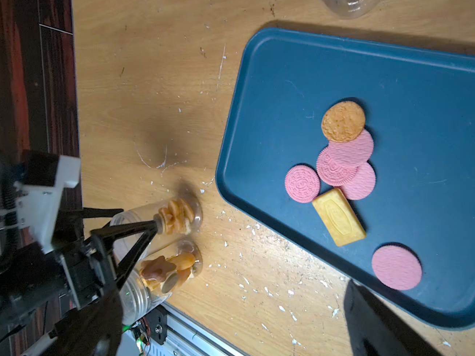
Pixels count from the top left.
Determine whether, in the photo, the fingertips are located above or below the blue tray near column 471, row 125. below
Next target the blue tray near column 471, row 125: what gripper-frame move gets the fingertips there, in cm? 20.3 cm to the right, 2.1 cm up and 13.9 cm forward
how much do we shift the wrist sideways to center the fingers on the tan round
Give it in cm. 11.7 cm to the right
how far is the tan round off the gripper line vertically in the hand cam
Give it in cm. 1.2 cm up
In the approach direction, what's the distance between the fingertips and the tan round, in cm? 18.8 cm
